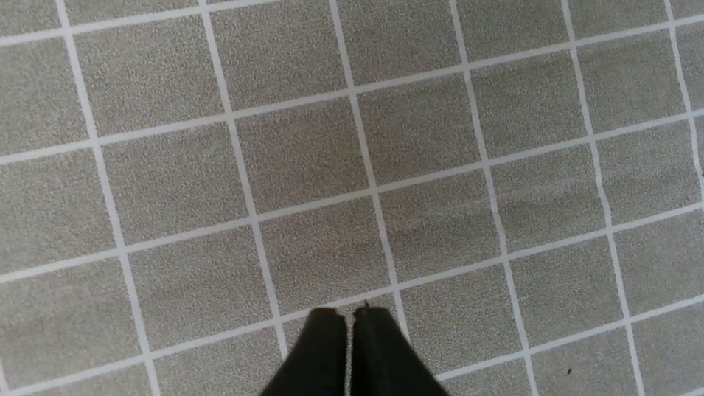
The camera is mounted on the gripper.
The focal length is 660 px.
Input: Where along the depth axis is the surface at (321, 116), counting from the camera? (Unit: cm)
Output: 25.1
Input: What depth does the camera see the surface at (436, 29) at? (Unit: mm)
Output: 261
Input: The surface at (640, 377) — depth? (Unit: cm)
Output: 28.5
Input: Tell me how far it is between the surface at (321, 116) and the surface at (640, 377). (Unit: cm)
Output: 17.4
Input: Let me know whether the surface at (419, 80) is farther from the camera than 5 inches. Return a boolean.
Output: True
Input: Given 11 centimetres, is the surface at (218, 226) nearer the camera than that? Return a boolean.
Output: False
